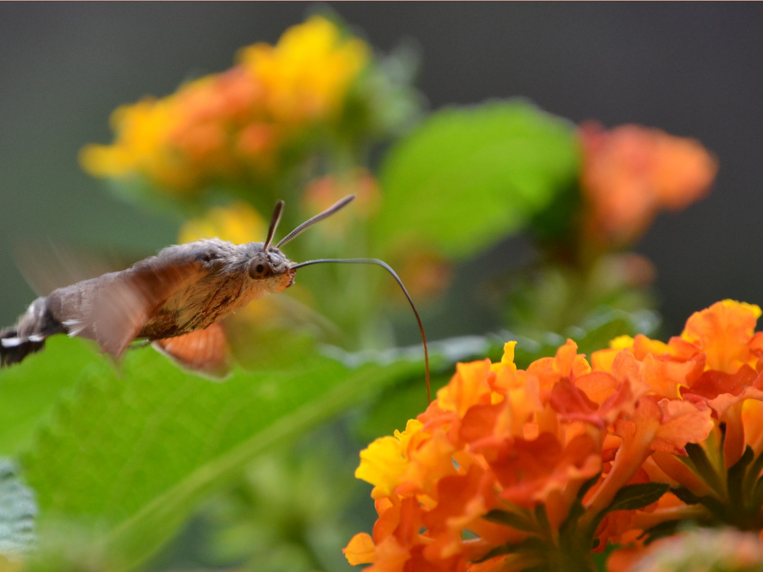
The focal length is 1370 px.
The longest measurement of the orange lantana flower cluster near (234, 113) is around 40 mm.
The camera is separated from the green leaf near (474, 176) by 194 mm.
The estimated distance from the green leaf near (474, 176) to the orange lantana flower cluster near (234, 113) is 38 mm.
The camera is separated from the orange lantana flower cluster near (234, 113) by 176 mm.
